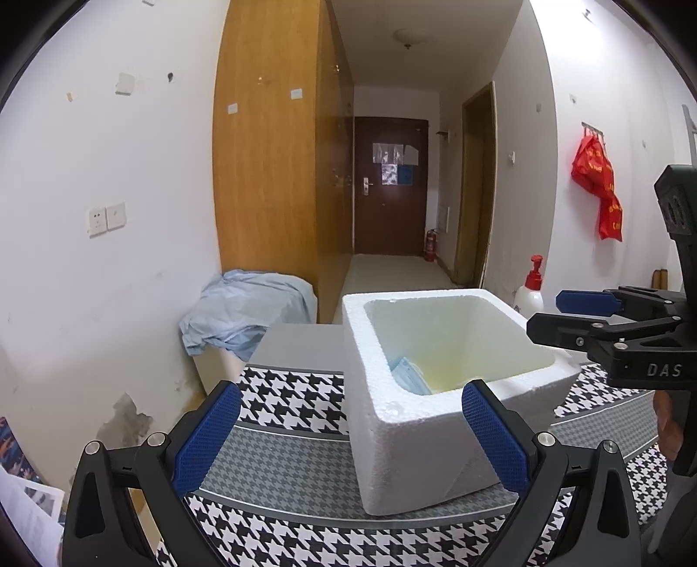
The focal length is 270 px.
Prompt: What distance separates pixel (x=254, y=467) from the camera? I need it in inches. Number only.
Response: 9.8

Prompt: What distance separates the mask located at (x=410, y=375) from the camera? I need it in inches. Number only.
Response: 11.5

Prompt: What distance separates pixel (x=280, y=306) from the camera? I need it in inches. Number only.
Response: 45.9

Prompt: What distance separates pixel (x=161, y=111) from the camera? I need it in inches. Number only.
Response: 27.3

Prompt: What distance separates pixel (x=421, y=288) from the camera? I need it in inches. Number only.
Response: 107.9

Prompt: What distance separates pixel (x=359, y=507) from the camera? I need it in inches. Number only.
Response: 8.3

